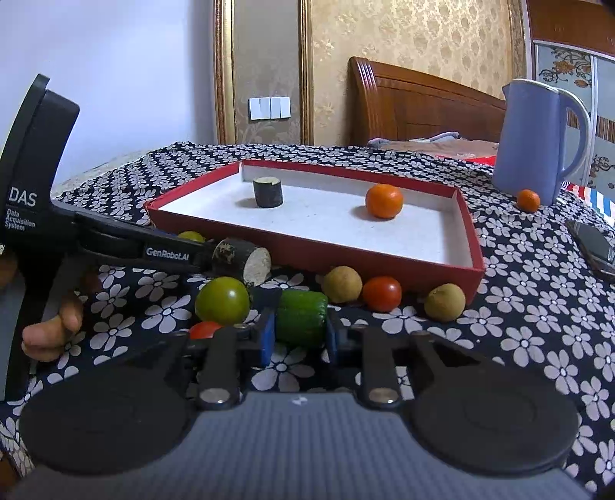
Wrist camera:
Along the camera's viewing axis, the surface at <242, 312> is 164 mm out.
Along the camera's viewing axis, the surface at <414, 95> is 1310 mm out.
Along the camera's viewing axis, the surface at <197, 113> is 1034 mm out.
